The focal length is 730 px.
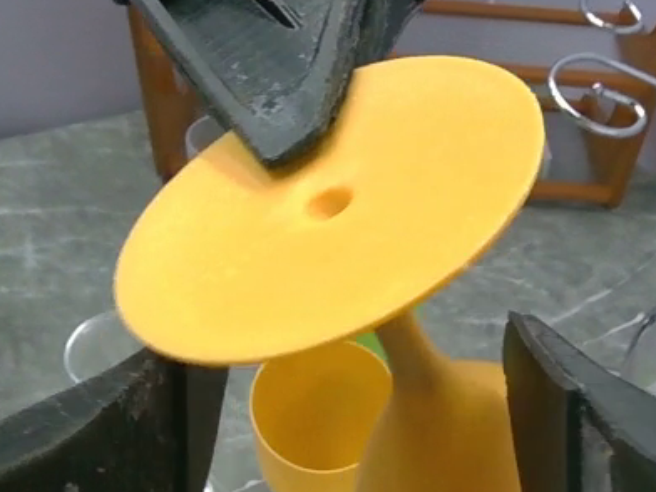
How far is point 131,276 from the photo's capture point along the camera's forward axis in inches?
4.87

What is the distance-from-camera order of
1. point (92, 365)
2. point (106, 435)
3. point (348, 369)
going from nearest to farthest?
point (106, 435)
point (348, 369)
point (92, 365)

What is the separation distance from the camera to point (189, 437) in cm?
12.3

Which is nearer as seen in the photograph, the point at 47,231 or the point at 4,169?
the point at 47,231

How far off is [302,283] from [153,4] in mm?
87

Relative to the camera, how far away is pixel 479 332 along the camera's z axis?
2.101ft

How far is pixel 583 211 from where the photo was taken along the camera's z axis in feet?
2.493

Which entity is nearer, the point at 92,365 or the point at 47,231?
the point at 92,365

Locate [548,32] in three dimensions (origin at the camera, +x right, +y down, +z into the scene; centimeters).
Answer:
(23.0, -22.3, 73.7)

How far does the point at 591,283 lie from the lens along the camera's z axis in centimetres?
68.3

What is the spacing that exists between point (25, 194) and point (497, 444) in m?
0.709

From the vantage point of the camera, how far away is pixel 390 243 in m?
0.105

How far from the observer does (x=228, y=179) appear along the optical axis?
5.40 inches

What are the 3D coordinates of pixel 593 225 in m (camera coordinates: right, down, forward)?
(0.281, -0.022, 0.745)

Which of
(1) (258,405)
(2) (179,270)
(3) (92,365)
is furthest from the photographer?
(3) (92,365)

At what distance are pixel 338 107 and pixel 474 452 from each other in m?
0.074

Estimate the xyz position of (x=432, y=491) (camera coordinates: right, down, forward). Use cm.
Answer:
(2.2, 5.1, 15.0)

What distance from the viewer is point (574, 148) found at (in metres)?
0.773

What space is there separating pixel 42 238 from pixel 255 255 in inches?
25.81

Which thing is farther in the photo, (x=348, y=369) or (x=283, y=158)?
(x=348, y=369)

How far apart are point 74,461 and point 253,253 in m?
0.045

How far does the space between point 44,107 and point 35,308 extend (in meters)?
0.304

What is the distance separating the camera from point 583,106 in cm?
73.6
